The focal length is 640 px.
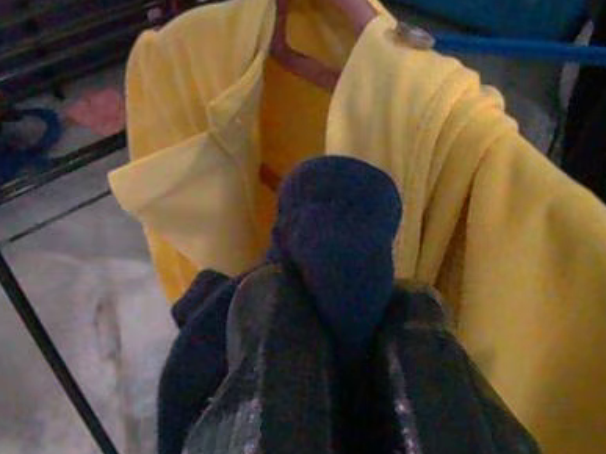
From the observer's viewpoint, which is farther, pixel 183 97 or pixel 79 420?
pixel 79 420

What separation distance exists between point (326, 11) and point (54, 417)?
33.00 inches

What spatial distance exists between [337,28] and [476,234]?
3.79 inches

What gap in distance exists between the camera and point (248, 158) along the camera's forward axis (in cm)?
23.0

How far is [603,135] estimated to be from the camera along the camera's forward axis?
484 mm

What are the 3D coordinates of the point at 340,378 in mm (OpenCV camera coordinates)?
(4, 18, 73)

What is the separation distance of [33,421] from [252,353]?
944 millimetres

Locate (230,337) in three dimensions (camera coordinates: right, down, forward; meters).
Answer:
(-0.009, 0.014, 0.079)

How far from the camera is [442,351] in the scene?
0.230 feet

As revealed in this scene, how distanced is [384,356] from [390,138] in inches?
4.61

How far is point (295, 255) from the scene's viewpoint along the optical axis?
0.081 m

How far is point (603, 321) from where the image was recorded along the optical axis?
0.499 ft

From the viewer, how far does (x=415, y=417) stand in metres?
0.062

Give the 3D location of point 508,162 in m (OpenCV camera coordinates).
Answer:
(0.055, -0.017, 0.171)

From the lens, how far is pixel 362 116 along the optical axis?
19.0 cm

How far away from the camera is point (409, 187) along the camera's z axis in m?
0.175

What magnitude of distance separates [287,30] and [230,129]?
0.152 ft

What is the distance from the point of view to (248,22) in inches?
8.81

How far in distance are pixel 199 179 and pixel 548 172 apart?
0.118 meters
